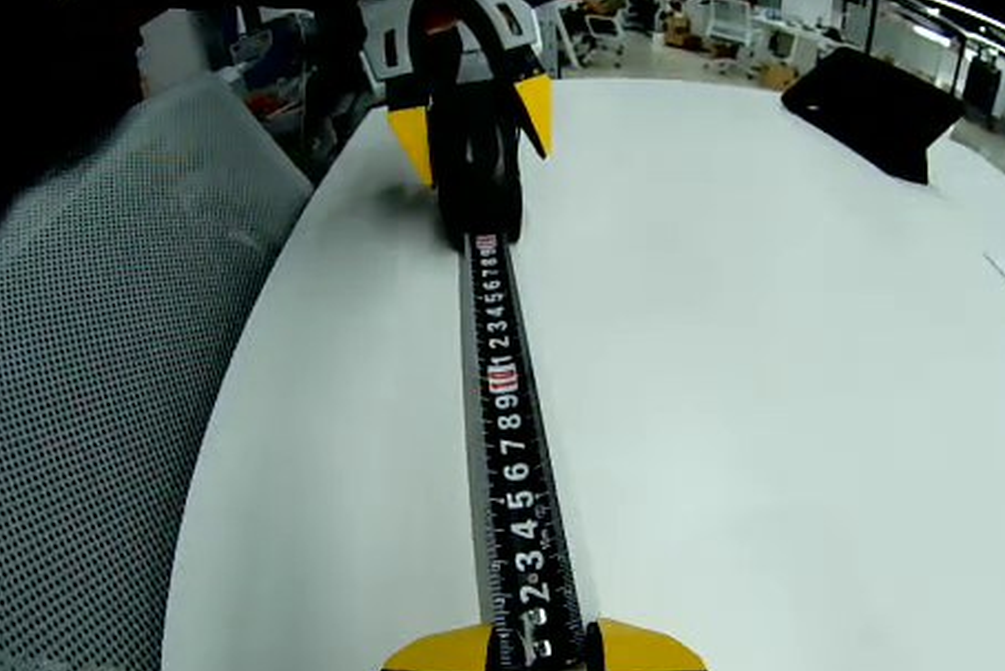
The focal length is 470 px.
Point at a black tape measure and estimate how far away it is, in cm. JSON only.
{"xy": [536, 618], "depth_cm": 11.7}
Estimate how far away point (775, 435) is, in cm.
16.7
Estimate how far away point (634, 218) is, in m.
0.265
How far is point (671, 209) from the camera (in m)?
0.271
